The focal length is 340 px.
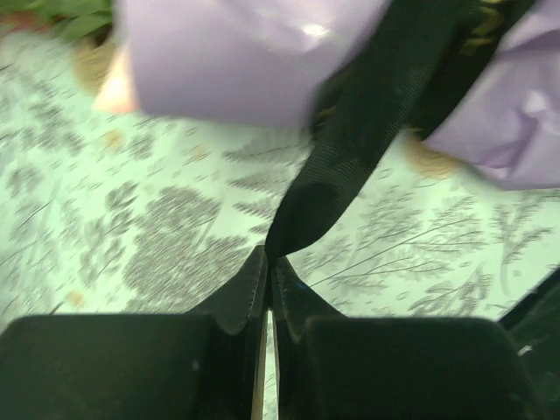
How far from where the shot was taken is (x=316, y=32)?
127mm

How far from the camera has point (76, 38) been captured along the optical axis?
0.770 ft

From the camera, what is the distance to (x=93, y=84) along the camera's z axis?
0.797 feet

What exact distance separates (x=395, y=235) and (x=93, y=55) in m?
0.244

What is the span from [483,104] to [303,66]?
10.3 cm

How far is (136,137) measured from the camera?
0.813ft

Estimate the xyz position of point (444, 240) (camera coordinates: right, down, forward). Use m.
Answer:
(0.115, 0.018, 0.230)

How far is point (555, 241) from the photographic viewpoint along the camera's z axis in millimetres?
219

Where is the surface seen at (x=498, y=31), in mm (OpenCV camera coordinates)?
(88, -71, 133)

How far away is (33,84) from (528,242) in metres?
0.363

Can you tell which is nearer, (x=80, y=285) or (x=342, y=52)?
(x=342, y=52)

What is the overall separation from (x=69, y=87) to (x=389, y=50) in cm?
22.9

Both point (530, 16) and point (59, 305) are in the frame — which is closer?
point (530, 16)

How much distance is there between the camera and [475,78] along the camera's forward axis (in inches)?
5.91

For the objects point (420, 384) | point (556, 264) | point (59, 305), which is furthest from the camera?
point (59, 305)

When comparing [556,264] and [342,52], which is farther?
[556,264]

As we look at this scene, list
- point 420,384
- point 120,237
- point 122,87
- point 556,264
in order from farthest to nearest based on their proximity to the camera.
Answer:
point 120,237
point 556,264
point 122,87
point 420,384

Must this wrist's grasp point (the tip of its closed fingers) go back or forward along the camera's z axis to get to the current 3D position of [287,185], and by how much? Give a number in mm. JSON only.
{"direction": "forward", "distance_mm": 89}

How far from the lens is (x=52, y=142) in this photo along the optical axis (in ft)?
0.854

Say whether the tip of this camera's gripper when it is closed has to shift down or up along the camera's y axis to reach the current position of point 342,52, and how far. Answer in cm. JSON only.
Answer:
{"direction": "up", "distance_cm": 7.9}

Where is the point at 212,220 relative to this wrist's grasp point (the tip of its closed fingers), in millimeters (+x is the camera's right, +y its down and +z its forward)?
(-44, -13, 105)

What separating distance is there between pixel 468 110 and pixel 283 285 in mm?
140

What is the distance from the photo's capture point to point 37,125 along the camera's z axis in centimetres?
25.9

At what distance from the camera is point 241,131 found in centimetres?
23.4

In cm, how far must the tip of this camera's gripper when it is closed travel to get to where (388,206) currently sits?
11.5

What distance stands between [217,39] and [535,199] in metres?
0.214

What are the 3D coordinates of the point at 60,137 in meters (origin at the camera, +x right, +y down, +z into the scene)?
(-0.161, -0.057, 0.258)
